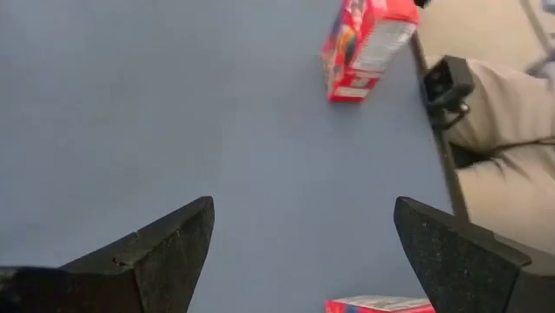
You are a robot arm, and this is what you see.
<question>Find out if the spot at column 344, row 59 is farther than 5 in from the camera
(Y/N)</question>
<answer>Y.</answer>
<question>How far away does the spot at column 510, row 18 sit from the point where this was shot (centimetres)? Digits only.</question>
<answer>176.9</answer>
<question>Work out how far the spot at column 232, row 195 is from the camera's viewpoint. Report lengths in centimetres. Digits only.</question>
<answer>26.6</answer>
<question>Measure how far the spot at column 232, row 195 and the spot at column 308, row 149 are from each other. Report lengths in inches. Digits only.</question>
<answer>3.6</answer>
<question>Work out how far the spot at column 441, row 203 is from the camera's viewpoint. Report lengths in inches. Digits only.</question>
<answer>11.6</answer>
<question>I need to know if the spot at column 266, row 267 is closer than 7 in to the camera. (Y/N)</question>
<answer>N.</answer>
